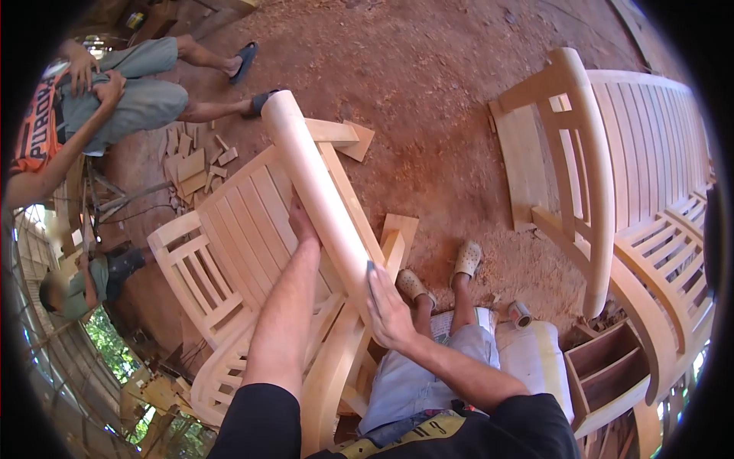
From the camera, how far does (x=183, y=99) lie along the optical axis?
51.0cm

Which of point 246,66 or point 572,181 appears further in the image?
point 246,66

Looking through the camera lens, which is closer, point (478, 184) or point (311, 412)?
point (311, 412)

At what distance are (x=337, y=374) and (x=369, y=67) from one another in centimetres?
113.8

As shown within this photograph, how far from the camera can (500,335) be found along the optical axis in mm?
1089

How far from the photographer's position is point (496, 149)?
0.849 metres

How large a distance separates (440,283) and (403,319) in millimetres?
840

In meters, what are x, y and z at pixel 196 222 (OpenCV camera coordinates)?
(-0.714, -0.085, 0.834)

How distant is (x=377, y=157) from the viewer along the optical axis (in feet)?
3.337

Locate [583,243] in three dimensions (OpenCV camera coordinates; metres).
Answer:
(0.706, 0.005, 0.498)

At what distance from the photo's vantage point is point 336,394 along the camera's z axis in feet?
1.377

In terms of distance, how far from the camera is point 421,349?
39.6 cm

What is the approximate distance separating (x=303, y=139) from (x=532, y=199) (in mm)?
1013

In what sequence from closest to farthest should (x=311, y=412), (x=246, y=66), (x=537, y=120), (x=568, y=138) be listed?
(x=311, y=412) → (x=568, y=138) → (x=537, y=120) → (x=246, y=66)

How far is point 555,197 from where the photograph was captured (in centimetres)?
83.8

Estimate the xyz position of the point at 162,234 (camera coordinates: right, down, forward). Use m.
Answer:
(-0.804, -0.028, 0.693)

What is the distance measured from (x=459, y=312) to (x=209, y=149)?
166.7 cm

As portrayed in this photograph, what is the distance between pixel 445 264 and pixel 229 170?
1370 millimetres

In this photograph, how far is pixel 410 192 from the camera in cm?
103.5

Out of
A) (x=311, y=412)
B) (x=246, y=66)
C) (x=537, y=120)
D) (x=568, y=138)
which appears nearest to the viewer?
(x=311, y=412)

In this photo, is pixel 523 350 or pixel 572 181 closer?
pixel 572 181

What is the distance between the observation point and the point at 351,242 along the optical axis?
44.6cm

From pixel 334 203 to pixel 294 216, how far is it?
11.9cm
